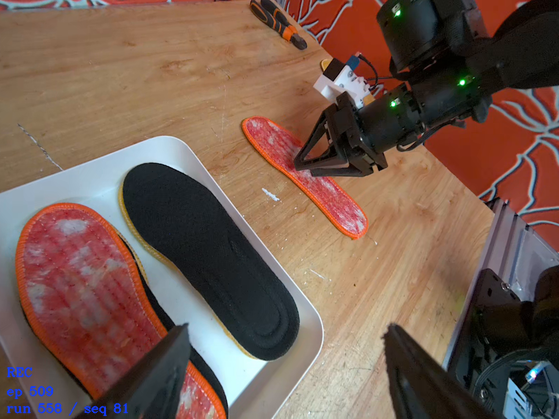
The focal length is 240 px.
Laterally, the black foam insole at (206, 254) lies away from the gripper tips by seventy-seven millimetres left.
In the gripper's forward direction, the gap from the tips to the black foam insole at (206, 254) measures one hundred twenty-six millimetres.
